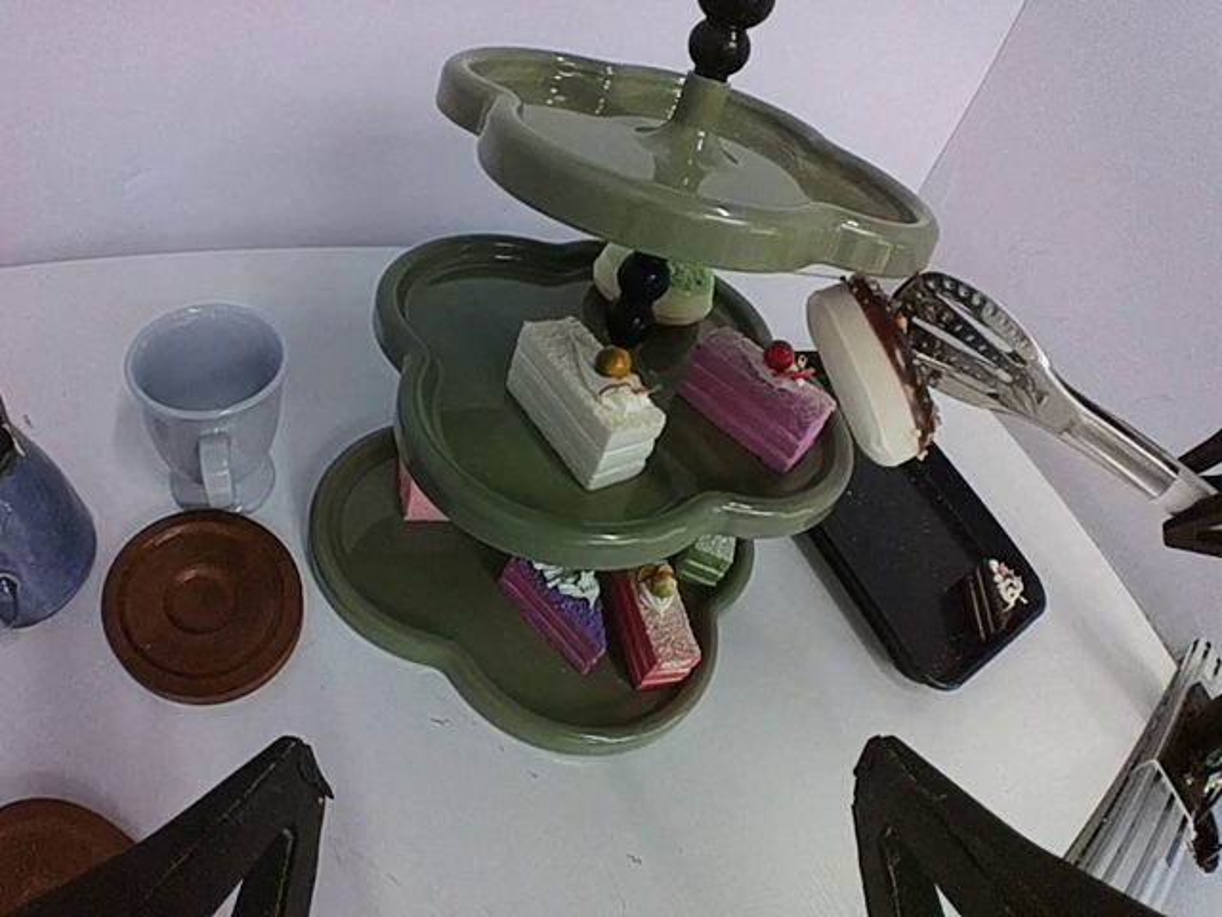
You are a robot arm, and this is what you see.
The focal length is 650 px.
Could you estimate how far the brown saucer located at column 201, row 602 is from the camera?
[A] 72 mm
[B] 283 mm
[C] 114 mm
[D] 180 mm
B
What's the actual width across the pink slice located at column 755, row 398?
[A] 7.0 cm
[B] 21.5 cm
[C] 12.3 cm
A
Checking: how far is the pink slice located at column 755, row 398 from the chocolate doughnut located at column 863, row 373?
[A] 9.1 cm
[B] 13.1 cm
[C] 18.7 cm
A
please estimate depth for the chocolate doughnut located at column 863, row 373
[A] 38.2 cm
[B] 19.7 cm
B
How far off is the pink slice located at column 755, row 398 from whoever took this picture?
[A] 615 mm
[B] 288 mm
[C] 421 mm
B
